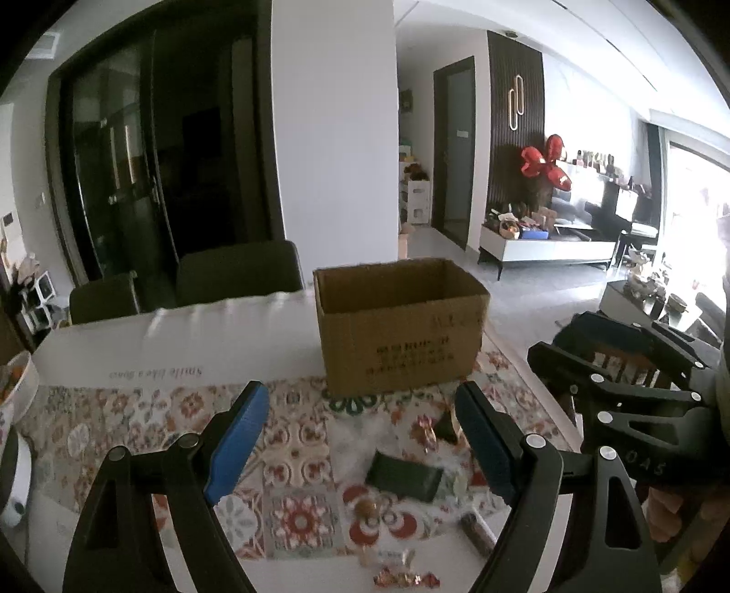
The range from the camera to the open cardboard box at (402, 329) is 35 cm.
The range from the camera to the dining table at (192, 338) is 53 cm.
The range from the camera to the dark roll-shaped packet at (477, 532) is 21 cm.
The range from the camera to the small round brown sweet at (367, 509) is 25 cm.
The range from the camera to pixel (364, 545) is 22 cm.
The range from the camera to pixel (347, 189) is 129 cm.
